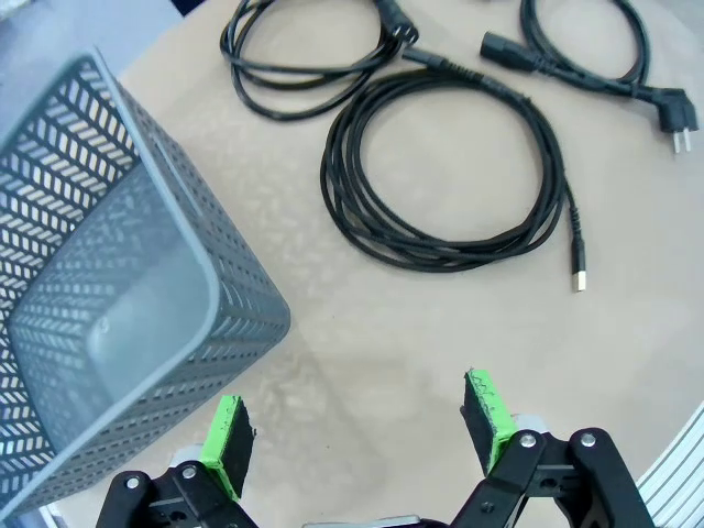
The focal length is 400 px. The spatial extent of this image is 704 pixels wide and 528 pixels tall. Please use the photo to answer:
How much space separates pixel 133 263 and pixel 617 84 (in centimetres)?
42.0

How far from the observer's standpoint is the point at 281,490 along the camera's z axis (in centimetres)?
25.0

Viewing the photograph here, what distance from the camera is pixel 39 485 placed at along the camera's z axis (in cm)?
14.3

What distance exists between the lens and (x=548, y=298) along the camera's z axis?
24.5cm

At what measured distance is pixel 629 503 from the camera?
2.40 inches

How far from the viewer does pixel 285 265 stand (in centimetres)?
27.6

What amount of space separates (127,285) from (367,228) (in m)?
0.20

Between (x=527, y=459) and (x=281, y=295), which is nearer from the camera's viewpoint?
(x=527, y=459)

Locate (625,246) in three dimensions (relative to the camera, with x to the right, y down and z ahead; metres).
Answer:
(0.198, -0.016, 0.240)

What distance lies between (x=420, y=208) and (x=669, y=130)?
22.3 cm

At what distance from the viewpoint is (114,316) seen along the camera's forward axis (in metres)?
0.29

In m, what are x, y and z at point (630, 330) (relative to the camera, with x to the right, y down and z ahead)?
(0.197, 0.043, 0.230)

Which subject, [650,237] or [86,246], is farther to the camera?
[86,246]

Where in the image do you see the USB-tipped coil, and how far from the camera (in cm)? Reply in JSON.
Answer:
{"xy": [440, 256], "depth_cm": 25.1}

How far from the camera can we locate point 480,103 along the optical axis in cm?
27.3

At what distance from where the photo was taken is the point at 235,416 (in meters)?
0.12

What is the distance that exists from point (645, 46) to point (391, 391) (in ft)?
1.24

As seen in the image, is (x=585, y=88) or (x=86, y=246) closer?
(x=585, y=88)
